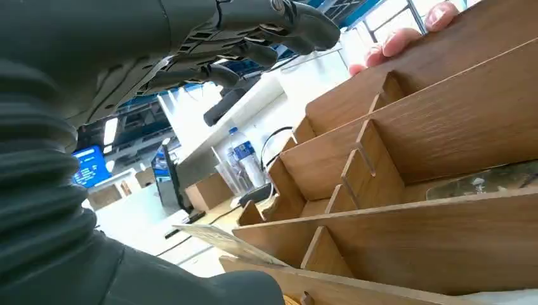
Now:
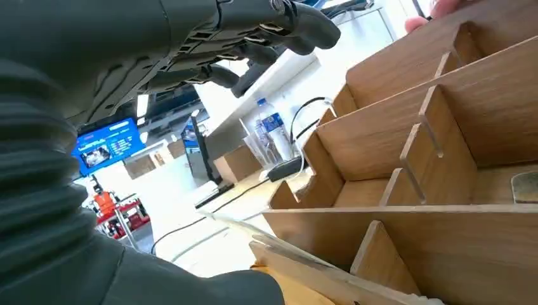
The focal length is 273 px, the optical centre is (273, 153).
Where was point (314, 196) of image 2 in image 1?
[279, 214]
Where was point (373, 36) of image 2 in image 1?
[333, 73]
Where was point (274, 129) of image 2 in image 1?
[245, 157]
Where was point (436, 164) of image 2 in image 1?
[370, 181]
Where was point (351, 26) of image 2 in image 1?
[315, 63]
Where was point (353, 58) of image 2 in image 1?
[316, 92]
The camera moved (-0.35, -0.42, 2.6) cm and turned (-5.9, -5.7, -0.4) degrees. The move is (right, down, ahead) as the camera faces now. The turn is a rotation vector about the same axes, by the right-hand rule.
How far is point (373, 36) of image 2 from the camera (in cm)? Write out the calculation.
In image 1: (333, 73)
Lens distortion: small
Corrected for the turn = (333, 73) rotated by (5.9, 5.7, 0.4) degrees = (366, 39)
Parallax in x = 366 - 373 = -7 px, too small to triangulate
Depth: about 51.7 cm
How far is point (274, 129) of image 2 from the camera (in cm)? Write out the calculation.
In image 1: (245, 157)
Lens distortion: small
Corrected for the turn = (245, 157) rotated by (5.9, 5.7, 0.4) degrees = (272, 129)
Parallax in x = 272 - 274 = -2 px, too small to triangulate
Depth: about 90.0 cm
